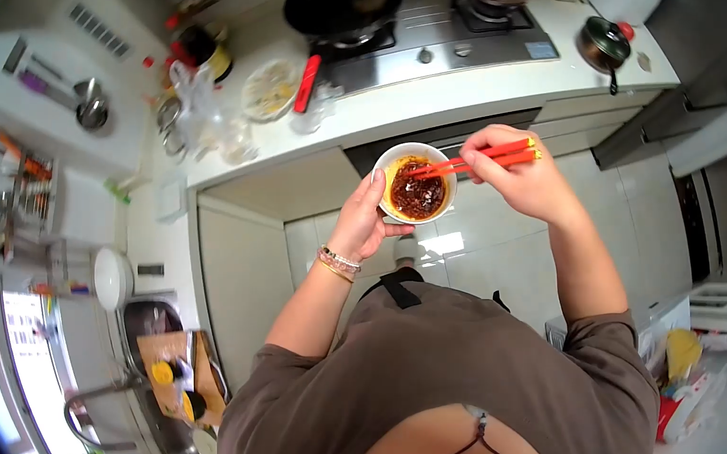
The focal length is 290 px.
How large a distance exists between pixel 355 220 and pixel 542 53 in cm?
69.0

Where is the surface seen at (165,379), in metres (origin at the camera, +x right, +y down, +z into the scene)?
(-0.576, 0.454, 0.617)

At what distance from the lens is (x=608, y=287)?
0.803 feet

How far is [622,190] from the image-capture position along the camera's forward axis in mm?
1156

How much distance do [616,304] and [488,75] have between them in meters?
0.594

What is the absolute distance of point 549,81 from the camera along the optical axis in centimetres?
57.6

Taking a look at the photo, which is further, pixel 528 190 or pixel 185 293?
pixel 185 293

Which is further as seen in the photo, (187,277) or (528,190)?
(187,277)

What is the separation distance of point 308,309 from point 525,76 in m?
0.714

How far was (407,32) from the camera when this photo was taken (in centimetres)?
64.8

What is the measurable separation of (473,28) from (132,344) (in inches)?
60.13

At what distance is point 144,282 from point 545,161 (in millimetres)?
1022

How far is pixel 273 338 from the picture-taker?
1.251ft

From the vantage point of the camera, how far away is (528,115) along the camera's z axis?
0.717 m

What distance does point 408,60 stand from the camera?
2.077 feet

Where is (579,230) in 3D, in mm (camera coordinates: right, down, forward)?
(214, 9, 233)

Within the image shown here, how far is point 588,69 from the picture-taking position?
1.785 feet

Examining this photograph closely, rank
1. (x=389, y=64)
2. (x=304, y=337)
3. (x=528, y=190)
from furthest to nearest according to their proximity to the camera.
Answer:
1. (x=389, y=64)
2. (x=304, y=337)
3. (x=528, y=190)

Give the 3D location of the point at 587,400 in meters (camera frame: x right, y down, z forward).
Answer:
(0.178, 0.149, 0.154)

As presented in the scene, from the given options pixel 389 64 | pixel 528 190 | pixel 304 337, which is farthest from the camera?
pixel 389 64

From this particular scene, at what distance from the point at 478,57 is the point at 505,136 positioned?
529 mm

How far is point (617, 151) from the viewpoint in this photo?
3.427 ft
